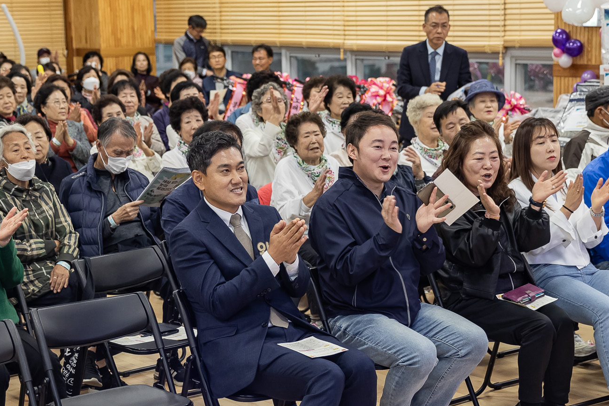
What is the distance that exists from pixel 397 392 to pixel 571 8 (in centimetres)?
431

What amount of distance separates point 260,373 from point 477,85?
2.97m

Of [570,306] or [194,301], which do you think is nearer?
[194,301]

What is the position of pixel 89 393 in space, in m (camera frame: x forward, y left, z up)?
(3.47, 0.72, -0.64)

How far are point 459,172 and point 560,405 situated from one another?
40.9 inches

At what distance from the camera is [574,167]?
5.75m

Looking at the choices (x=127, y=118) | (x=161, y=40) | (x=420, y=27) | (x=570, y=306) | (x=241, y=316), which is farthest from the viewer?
(x=161, y=40)

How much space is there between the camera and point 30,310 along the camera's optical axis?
11.9ft

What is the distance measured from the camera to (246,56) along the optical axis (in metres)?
12.0

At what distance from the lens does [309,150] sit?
518cm

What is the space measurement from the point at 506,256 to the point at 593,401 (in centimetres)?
83

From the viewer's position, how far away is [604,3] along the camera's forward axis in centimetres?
695

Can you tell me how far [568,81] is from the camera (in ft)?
24.8

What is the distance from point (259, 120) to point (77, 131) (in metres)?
1.61

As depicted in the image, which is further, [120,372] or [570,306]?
[120,372]

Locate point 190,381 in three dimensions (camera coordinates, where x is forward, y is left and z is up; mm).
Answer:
(4355, 484, -760)

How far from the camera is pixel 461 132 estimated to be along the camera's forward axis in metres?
4.10

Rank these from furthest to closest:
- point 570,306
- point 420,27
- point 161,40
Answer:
point 161,40 > point 420,27 > point 570,306

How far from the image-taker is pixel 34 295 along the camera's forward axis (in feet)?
14.4

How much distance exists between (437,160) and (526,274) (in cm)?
133

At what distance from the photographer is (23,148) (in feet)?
15.2

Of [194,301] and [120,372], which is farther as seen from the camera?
[120,372]

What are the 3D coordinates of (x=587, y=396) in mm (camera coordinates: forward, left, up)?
(4574, -1288, -882)
